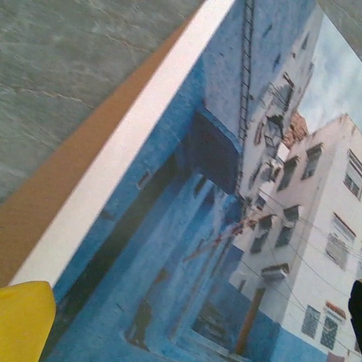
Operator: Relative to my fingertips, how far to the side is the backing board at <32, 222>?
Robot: Approximately 7.9 centimeters left.
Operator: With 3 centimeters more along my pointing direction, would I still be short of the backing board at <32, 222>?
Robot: yes
